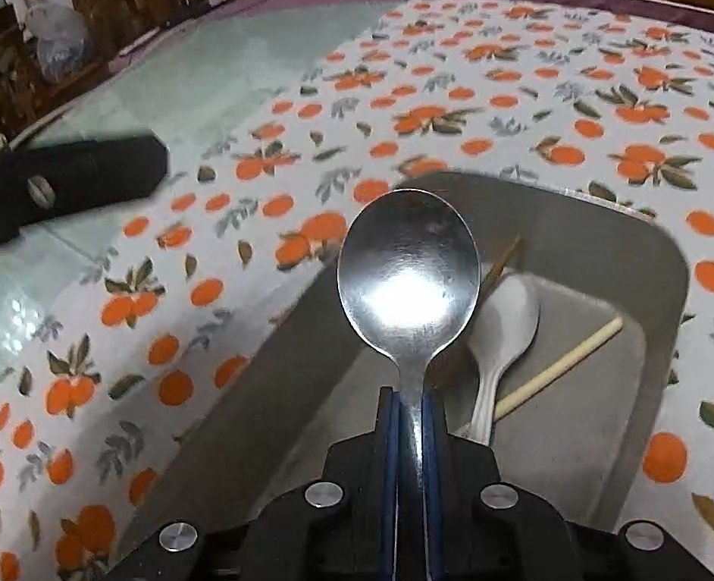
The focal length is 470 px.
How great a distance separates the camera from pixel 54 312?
0.29 metres

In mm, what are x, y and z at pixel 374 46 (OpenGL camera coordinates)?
(13, 262, -456)

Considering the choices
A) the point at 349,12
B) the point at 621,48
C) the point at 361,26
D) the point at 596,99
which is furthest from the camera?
the point at 349,12

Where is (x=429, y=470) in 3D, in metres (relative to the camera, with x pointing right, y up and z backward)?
(0.014, -0.037, -0.089)

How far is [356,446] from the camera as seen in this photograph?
3.83 inches

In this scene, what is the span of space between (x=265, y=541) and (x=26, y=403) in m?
0.27

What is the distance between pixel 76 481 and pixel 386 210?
8.17 inches

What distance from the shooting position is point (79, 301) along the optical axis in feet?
0.95

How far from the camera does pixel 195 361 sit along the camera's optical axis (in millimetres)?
229

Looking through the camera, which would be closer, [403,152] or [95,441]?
[95,441]

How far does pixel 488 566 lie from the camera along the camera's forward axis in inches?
2.56

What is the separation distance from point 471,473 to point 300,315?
0.308ft

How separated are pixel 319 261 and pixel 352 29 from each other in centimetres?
40.2

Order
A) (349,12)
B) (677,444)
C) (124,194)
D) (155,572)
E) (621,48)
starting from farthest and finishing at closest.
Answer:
1. (349,12)
2. (621,48)
3. (677,444)
4. (124,194)
5. (155,572)

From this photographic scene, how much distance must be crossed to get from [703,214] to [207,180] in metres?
0.34

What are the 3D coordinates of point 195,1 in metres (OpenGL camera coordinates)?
(-0.702, 1.178, -1.580)

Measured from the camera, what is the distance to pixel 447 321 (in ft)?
0.43

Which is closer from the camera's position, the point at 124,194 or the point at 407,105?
the point at 124,194

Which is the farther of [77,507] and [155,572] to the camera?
[77,507]

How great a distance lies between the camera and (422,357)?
130 millimetres

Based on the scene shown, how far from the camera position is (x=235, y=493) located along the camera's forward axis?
0.16m

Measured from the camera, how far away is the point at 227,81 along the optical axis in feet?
1.66

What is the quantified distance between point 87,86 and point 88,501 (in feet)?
5.93
